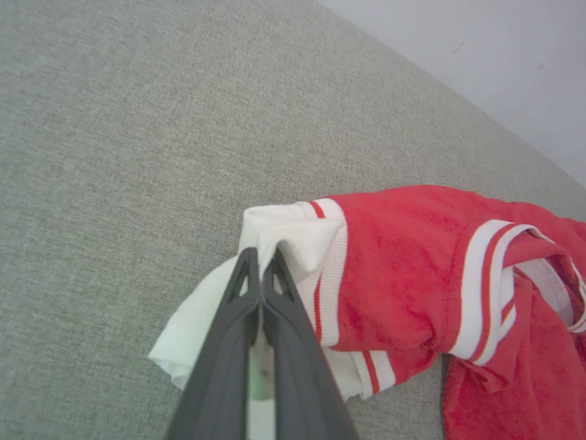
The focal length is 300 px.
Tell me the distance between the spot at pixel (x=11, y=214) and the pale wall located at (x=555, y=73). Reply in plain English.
Going straight from the spot at pixel (x=11, y=214) to the pale wall located at (x=555, y=73) covers 26.4 inches.
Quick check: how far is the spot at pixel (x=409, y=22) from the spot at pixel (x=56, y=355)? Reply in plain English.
The estimated distance from the spot at pixel (x=56, y=355) to the spot at pixel (x=409, y=22) is 21.3 inches.
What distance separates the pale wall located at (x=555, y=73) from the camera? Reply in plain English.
Relative to the camera, the pale wall located at (x=555, y=73) sits at a depth of 18.6 inches.
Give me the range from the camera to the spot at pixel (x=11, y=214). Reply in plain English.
In this image, the depth of the spot at pixel (x=11, y=214) is roughly 4.3 inches.
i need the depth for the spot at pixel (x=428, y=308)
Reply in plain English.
The scene depth at the spot at pixel (x=428, y=308) is 5.3 inches.
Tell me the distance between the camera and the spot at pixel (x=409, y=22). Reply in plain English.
The distance between the lens and the spot at pixel (x=409, y=22) is 17.3 inches.
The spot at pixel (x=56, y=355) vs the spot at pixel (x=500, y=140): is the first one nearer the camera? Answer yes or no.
yes
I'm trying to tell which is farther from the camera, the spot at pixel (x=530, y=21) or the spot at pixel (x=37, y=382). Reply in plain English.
Of the spot at pixel (x=530, y=21) and the spot at pixel (x=37, y=382), the camera is farther from the spot at pixel (x=530, y=21).
